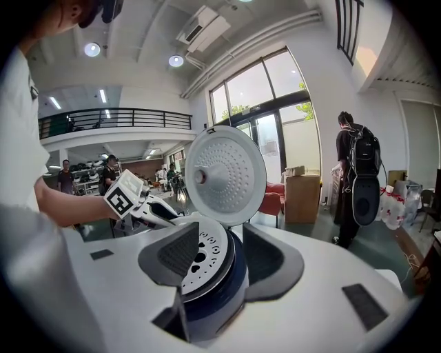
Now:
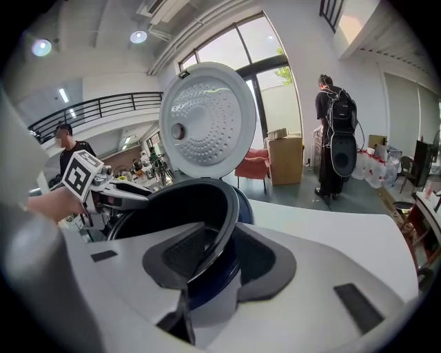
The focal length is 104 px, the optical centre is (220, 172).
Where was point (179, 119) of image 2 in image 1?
[202, 167]
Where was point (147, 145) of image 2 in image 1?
[169, 160]
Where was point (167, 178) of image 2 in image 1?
[181, 195]
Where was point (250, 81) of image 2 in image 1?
[273, 116]
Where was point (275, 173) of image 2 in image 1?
[290, 210]
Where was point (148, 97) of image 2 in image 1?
[178, 118]
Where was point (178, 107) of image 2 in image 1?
[202, 158]
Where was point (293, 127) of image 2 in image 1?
[312, 163]
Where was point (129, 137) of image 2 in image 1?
[154, 149]
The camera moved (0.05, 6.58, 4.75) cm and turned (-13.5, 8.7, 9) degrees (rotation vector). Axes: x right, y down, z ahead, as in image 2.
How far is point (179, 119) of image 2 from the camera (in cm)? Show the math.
In image 1: (202, 167)
Lens distortion: too large to triangulate
Depth by eye ≈ 24.3 cm
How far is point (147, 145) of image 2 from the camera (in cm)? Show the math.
In image 1: (169, 160)
Lens distortion: too large to triangulate
Depth by eye ≈ 547.7 cm
